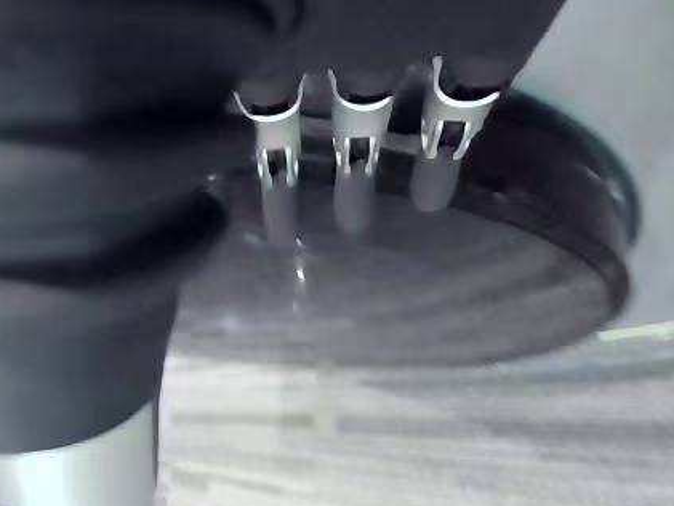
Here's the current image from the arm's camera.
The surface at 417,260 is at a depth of 25.5 centimeters.
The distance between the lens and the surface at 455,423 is 60.7 centimeters.
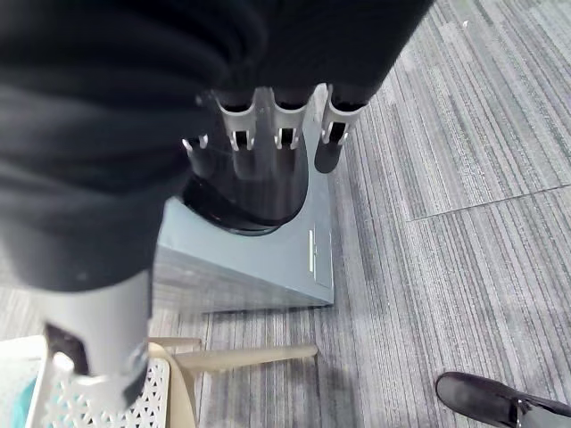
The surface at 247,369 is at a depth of 68.5 centimeters.
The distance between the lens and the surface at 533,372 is 42.4 centimeters.
